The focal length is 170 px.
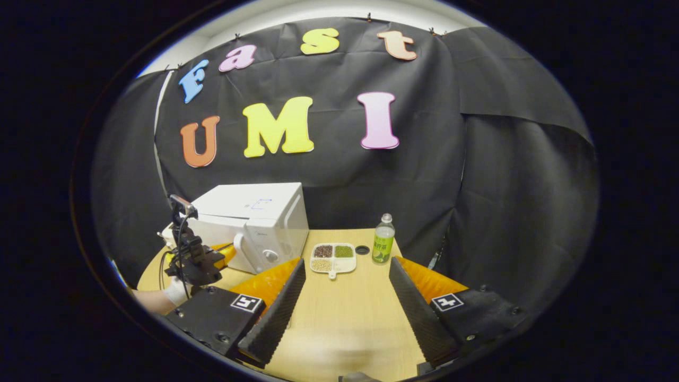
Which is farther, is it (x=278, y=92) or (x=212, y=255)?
(x=278, y=92)

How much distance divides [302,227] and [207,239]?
1.197ft

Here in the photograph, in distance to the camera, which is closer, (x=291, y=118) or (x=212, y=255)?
(x=212, y=255)

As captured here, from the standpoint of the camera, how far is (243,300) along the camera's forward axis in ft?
0.212

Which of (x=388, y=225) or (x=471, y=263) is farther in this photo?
(x=471, y=263)

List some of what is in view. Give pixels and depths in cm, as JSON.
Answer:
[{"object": "dish", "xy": [332, 258], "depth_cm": 56.7}, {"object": "small dark cap", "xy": [362, 249], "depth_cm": 61.5}, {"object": "worktop", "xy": [345, 319], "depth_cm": 32.7}]

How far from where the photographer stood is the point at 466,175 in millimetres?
666

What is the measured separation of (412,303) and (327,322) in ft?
1.262

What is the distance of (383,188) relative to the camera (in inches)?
30.97

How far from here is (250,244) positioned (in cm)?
39.3

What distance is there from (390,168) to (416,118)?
0.987 feet

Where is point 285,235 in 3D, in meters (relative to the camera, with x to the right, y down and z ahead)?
(-0.153, 0.126, 0.438)

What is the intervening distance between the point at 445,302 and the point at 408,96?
2.681 ft

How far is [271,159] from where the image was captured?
0.741 metres

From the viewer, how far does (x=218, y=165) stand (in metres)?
0.719

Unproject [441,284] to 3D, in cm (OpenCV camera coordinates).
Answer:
(6.8, 6.9, 8.6)

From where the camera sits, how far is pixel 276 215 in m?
0.410

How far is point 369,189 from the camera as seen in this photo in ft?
2.595
